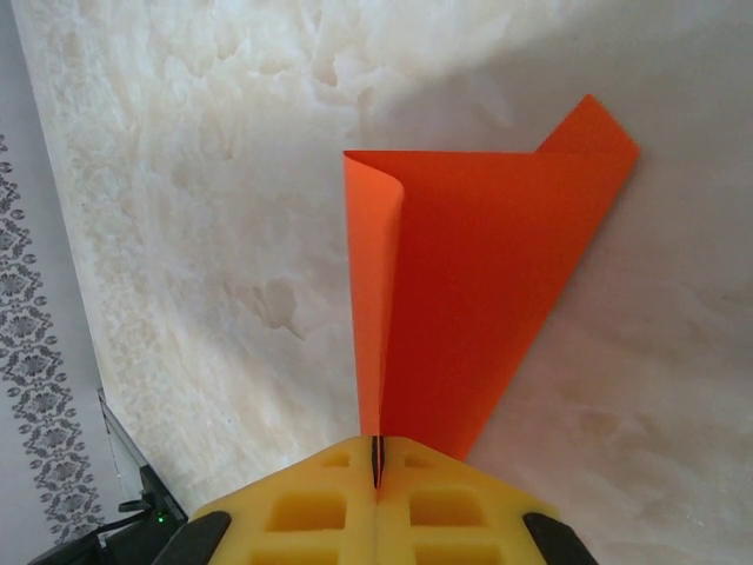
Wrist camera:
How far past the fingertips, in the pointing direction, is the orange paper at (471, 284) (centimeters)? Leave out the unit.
3.6
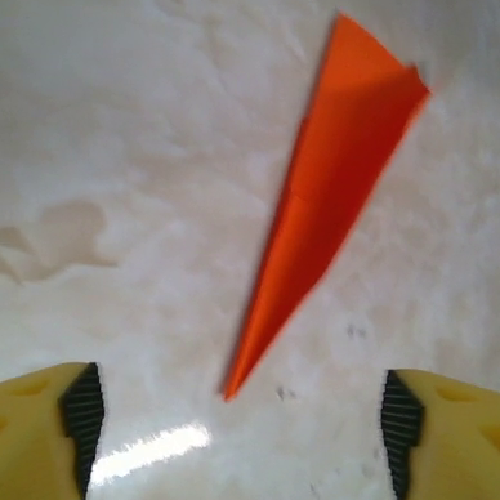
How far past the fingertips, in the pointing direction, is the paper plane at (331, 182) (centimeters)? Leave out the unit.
16.6
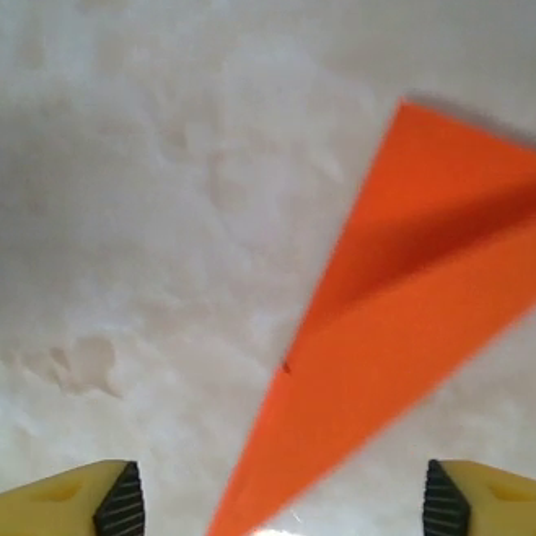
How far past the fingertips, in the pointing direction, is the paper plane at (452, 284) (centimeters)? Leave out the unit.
11.0
